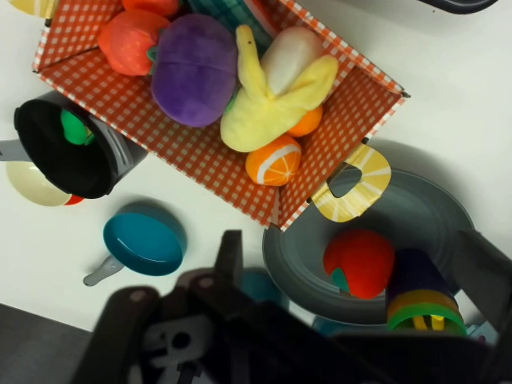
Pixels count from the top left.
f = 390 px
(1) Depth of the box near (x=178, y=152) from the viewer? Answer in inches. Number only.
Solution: 14.6
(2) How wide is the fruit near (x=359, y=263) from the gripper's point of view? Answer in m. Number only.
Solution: 0.078
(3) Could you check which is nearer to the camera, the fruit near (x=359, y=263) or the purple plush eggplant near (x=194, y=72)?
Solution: purple plush eggplant
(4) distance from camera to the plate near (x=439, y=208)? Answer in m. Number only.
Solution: 0.440
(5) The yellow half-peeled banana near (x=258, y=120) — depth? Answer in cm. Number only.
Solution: 32.4
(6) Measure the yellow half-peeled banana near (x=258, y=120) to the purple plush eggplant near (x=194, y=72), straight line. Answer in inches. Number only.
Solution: 2.5
